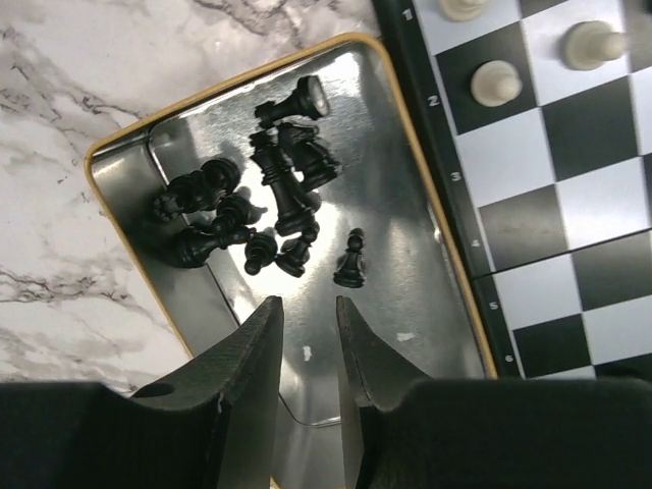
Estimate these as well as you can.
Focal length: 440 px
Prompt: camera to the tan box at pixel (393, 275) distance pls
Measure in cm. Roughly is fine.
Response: That's 22 centimeters.

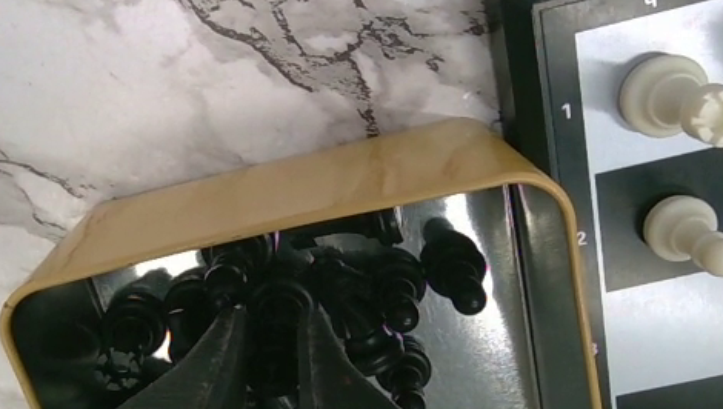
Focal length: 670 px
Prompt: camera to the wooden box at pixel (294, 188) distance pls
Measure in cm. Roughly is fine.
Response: That's 14 centimeters.

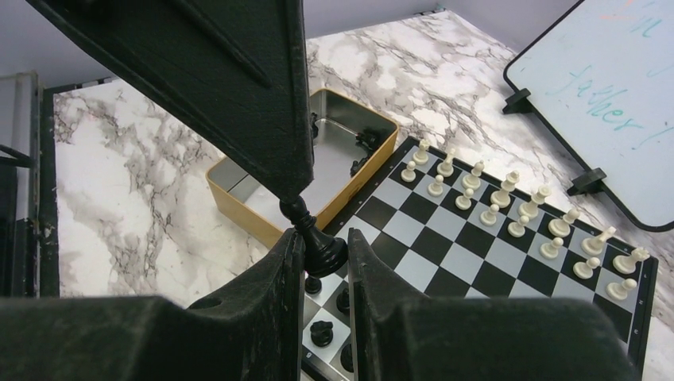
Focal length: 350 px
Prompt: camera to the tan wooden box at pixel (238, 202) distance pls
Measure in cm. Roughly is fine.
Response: That's 31 centimeters.

